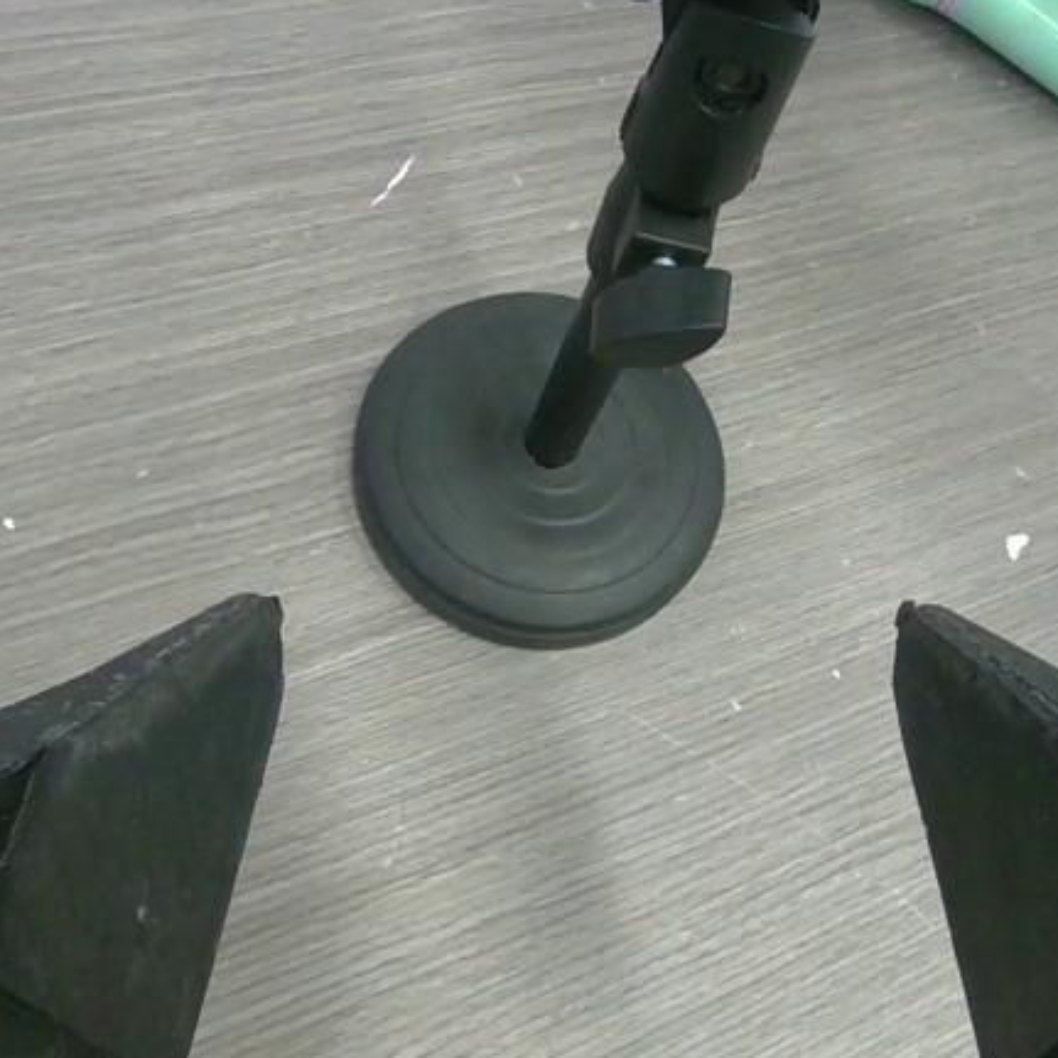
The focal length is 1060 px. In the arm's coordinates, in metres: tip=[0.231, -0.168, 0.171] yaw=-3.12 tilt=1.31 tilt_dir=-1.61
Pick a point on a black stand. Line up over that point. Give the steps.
Black stand: pixel (536, 460)
Where the gripper would land: (462, 791)
Offset right in the image ≈ 0.013 m
Offset up in the image ≈ 0.089 m
Image right, in the arm's axes = (cos(yaw), sin(yaw)) = (cos(-3.12), sin(-3.12)) = (-1.000, -0.022)
Image up, in the arm's axes = (-sin(yaw), cos(yaw)) = (0.022, -1.000)
Move = offset right × image right + offset up × image up = 0.013 × (-1.000, -0.022) + 0.089 × (0.022, -1.000) = (-0.011, -0.089) m
Goal = tip + move = (0.231, -0.168) + (-0.011, -0.089) = (0.220, -0.257) m
Length of the move = √((-0.011)² + (-0.089)²) = 0.090 m
Lined up before moving (within 0.02 m)? 0.090 ≥ 0.02, so no
